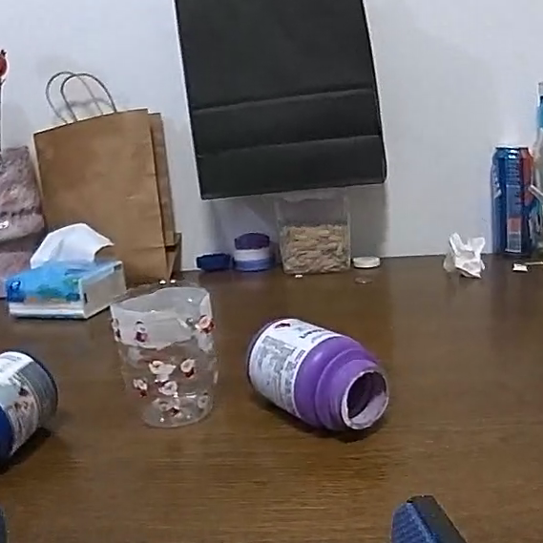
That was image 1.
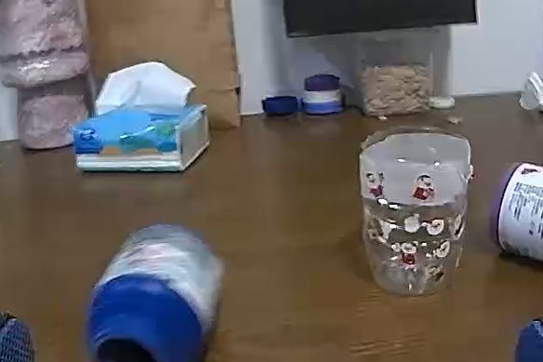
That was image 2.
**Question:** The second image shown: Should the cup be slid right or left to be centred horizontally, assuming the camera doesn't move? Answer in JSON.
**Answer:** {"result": "left"}

